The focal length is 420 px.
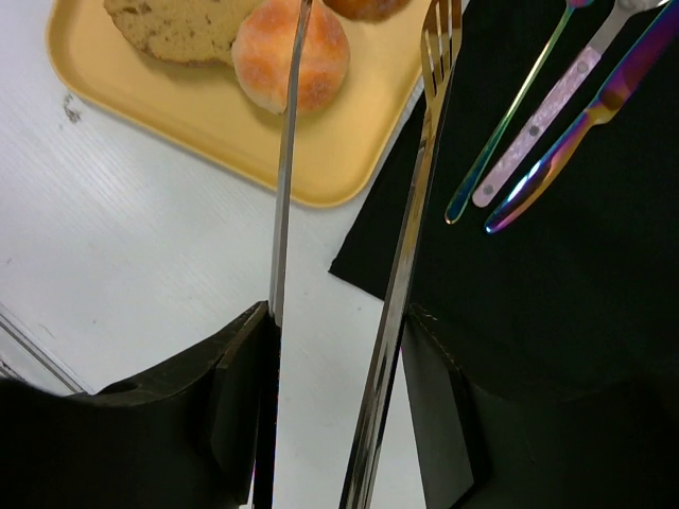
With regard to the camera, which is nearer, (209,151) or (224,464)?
(224,464)

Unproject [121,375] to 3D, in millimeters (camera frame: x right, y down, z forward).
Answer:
(-160, 92, 309)

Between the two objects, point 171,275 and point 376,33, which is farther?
point 171,275

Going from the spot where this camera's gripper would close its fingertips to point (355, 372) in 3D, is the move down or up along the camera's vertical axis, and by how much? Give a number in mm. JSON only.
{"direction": "down", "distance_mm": 67}

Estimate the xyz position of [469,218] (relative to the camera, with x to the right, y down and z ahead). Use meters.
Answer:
(0.089, -0.023, 0.279)

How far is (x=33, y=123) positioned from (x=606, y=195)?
0.385 m

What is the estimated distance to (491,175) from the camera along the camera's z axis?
27.1cm

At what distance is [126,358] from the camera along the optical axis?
1.005 ft

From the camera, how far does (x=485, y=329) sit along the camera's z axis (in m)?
0.294

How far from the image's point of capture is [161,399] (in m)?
0.063

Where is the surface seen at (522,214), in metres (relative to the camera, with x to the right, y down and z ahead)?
(0.124, -0.025, 0.277)

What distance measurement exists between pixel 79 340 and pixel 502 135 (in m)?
0.329

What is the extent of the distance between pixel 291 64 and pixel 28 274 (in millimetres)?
238

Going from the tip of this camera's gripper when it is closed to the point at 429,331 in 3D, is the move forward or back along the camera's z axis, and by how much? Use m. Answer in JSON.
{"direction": "back", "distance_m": 0.038}

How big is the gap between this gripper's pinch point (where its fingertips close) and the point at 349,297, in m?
0.148

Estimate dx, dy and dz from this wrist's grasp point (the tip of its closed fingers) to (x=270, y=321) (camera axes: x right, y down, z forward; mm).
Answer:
(-23, 3, -3)

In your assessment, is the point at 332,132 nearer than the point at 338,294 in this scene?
Yes

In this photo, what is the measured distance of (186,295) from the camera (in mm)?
297

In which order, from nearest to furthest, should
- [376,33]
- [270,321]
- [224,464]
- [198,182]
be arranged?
1. [224,464]
2. [270,321]
3. [376,33]
4. [198,182]

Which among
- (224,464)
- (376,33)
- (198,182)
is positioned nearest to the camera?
(224,464)

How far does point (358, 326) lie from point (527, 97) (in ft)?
0.616

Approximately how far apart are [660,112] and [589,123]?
1.84 inches

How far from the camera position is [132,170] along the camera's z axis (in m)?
0.281

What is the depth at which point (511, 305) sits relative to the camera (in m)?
0.290

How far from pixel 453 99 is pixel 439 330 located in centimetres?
19.7

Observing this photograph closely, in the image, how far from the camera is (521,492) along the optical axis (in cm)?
5.7

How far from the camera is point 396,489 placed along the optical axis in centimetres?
32.5
